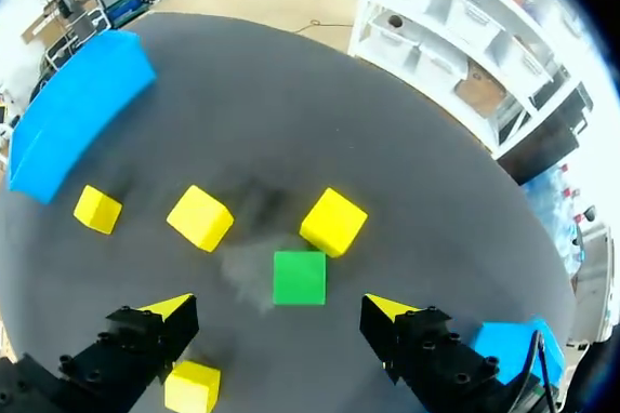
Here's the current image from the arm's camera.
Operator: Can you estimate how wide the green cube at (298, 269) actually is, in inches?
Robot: I'd put it at 1.1 in.
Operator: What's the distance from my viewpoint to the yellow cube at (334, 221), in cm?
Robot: 13.0 cm, roughly.
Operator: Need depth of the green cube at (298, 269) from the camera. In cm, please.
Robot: Maybe 12.2 cm.
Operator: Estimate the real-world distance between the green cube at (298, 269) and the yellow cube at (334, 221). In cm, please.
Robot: Approximately 3.5 cm.
